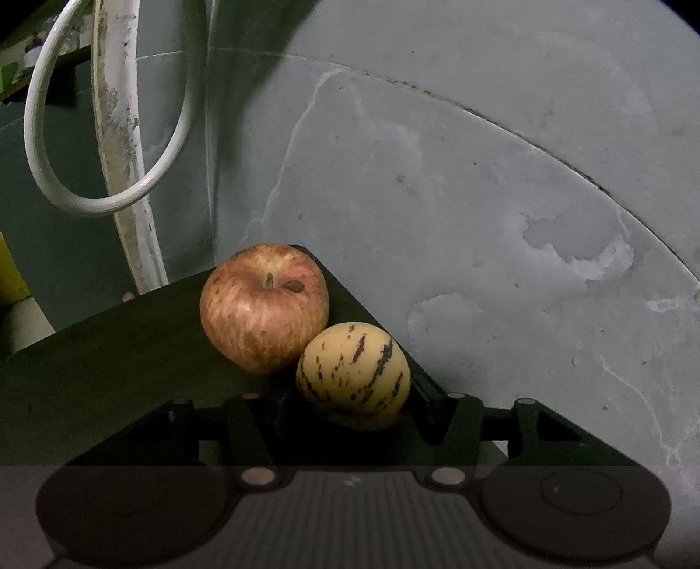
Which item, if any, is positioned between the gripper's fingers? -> The pale yellow fruit with dark stripes appears between the fingers, though it isn't clear whether they are touching it.
What's the camera's distance to the red-streaked apple seen at (264, 308)? -> From the lens, the red-streaked apple seen at (264, 308) is about 14.1 centimeters away.
Depth estimate for the dark table seen at (110, 371), please. -> The dark table seen at (110, 371) sits 14.7 centimeters from the camera.
Tell me how far into the scene the surface at (394, 101) sits, measured from the camera. -> The distance between the lens and the surface at (394, 101) is 14.0 centimeters.
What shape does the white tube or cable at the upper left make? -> It hangs in a rounded, U-shaped loop.
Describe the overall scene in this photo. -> A reddish apple and a pale yellow fruit with dark stripes sit side by side on a dark surface next to a worn grey wall. A white tube or cable hangs at the upper left, and a black gripper reaches in from the bottom. The lighting is fairly dim.
